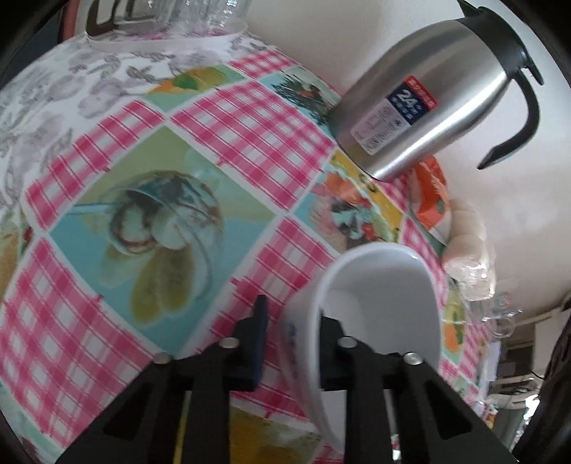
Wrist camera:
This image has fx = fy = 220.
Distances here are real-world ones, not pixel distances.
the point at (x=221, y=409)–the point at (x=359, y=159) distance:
25.0 cm.
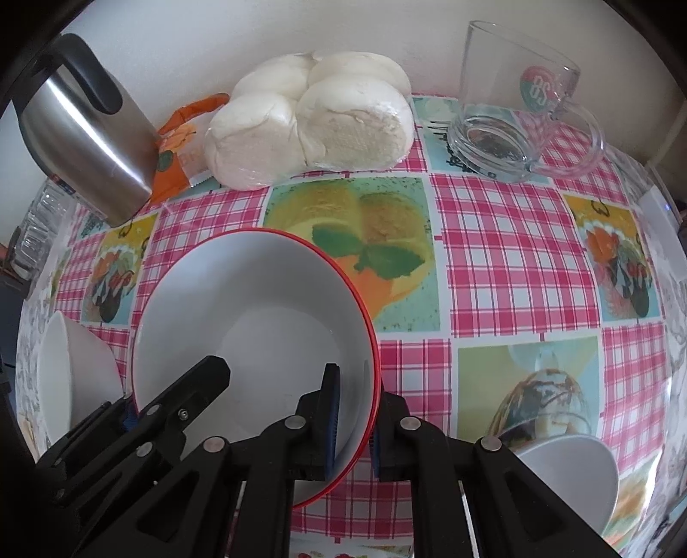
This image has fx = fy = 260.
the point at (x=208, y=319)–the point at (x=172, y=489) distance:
10.3 cm.
